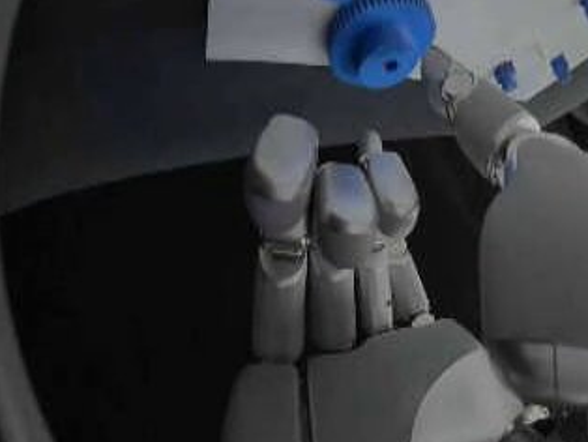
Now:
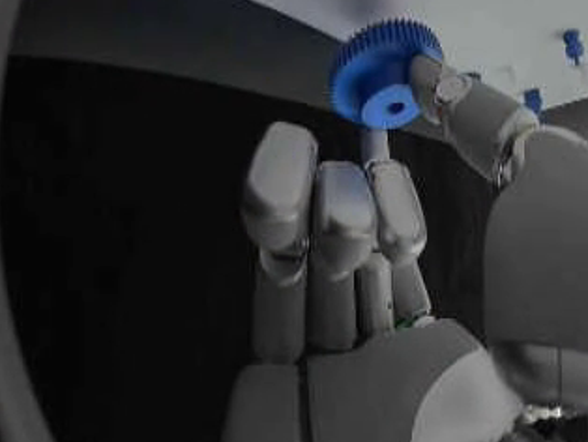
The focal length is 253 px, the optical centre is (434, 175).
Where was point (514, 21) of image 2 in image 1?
[538, 3]
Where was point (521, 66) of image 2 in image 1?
[546, 39]
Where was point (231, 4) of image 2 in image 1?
[285, 68]
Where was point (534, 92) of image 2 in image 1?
[560, 58]
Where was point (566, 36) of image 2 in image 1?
[583, 0]
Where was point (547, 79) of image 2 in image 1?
[570, 42]
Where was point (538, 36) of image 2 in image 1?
[559, 8]
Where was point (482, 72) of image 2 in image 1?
[511, 54]
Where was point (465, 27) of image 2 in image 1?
[498, 22]
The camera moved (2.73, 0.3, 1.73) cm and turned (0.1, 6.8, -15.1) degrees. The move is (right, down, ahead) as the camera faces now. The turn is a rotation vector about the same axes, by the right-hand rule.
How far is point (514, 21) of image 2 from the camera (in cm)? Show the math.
Match in image 1: (538, 3)
Lens distortion: too large to triangulate
Depth ~ 15.2 cm
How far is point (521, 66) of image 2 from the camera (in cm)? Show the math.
Match in image 1: (546, 39)
Lens distortion: too large to triangulate
Depth ~ 21.2 cm
